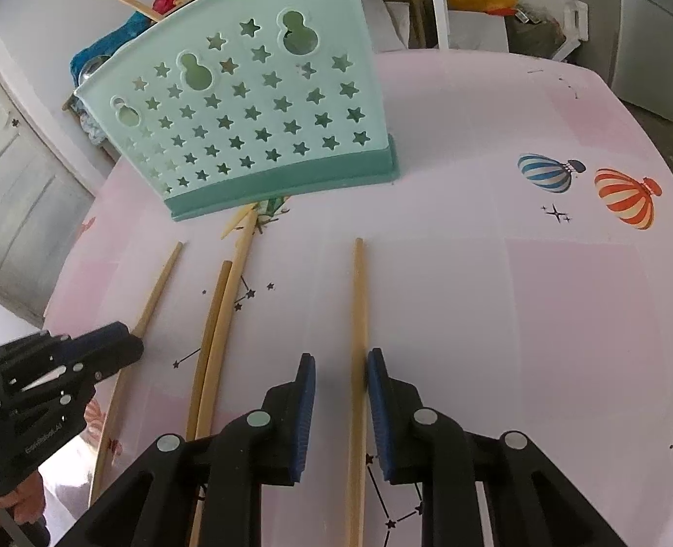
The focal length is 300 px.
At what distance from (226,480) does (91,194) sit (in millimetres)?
2014

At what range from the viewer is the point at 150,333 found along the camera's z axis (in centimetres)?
17.0

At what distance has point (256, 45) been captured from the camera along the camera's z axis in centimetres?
11.2

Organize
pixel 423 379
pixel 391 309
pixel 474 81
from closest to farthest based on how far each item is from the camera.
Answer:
pixel 423 379 → pixel 391 309 → pixel 474 81

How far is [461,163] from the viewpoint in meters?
0.181

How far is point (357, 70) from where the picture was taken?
0.126 metres

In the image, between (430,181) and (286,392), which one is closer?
(286,392)

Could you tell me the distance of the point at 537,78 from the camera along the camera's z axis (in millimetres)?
235

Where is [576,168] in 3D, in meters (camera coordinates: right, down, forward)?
(0.175, -0.080, 0.158)

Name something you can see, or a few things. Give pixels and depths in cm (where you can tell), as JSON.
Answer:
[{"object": "white door", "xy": [1, 162]}, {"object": "mint utensil holder", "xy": [254, 113], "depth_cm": 14.9}]

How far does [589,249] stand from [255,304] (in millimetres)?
196

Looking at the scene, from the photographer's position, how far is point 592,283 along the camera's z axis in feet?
0.385

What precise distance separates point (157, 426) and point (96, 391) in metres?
0.076

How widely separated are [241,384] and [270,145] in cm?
13.7

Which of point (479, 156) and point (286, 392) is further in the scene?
point (479, 156)

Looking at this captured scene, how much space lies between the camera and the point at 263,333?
0.493 feet

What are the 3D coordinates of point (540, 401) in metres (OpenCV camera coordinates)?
(0.088, 0.054, 0.099)

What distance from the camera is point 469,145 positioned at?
0.622ft
